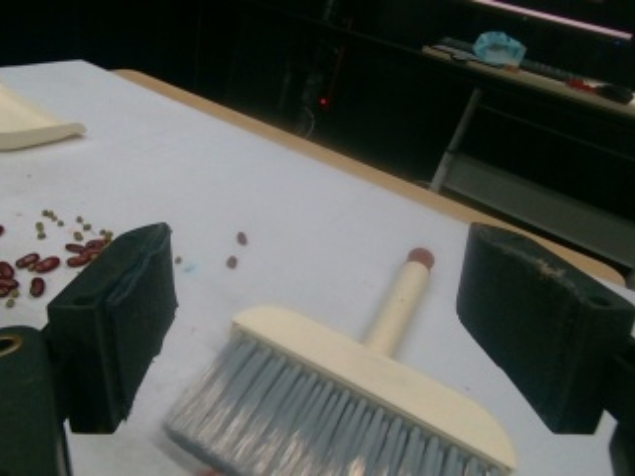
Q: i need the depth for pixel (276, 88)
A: 2.03 meters.
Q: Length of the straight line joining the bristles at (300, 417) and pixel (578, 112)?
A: 1.07 meters.
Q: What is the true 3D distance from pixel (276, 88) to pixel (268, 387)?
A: 1.97 meters.
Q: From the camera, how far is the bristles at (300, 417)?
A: 0.22 meters.
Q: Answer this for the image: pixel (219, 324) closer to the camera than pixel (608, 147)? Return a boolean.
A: True
